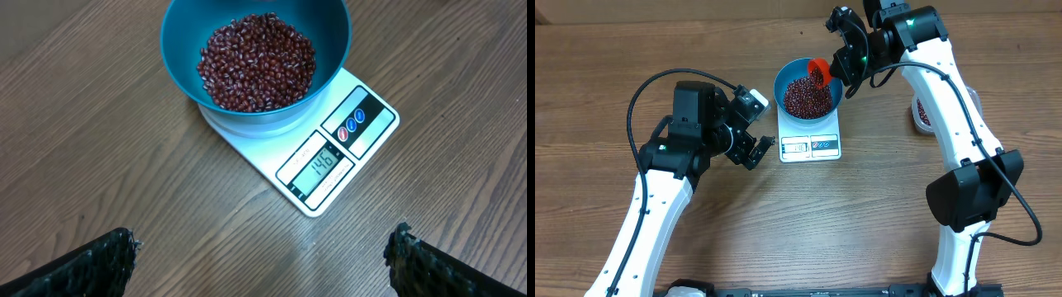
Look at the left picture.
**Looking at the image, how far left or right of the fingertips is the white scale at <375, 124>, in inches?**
4.7 inches right

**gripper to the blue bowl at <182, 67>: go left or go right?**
left

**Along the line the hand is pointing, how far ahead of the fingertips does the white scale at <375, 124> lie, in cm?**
approximately 20.2 centimeters

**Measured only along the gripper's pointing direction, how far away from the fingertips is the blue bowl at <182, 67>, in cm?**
approximately 19.7 centimeters

